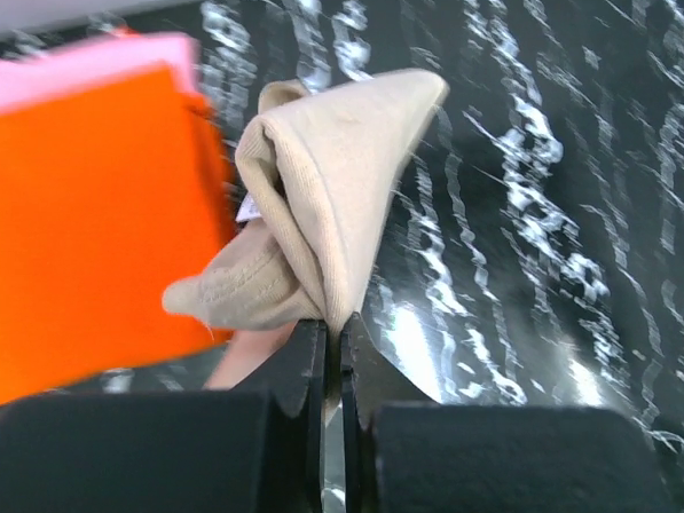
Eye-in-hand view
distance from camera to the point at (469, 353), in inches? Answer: approximately 16 inches
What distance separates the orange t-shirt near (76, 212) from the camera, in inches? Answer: approximately 11 inches
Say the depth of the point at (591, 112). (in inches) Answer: approximately 16 inches
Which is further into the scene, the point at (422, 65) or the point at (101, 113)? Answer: the point at (422, 65)
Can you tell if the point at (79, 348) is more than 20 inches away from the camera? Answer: no
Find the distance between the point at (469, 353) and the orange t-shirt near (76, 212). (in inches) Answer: approximately 13 inches
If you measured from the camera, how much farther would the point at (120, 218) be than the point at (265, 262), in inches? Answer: approximately 6 inches
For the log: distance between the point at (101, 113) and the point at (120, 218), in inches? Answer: approximately 3 inches
